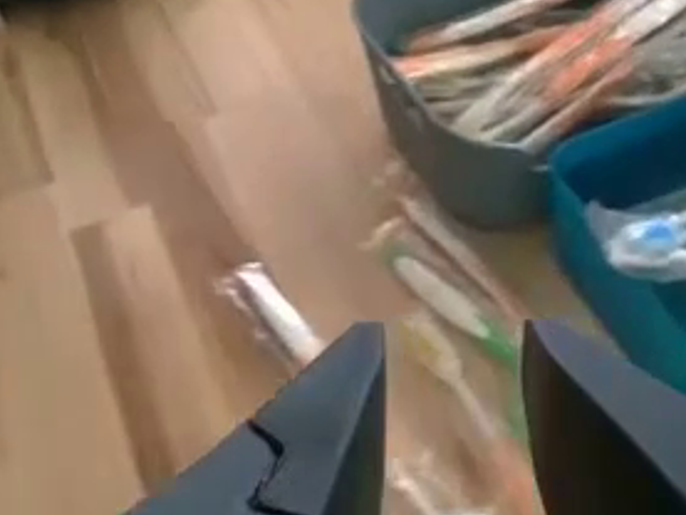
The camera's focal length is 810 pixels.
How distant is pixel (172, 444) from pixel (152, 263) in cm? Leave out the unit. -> 10.0
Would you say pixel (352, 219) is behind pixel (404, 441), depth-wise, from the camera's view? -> yes
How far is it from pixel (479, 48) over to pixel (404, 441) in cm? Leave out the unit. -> 21.6
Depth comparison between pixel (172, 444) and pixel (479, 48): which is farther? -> pixel (479, 48)
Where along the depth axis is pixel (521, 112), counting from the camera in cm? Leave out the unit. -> 40.9
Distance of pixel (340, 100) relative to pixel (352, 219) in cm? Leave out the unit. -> 9.2
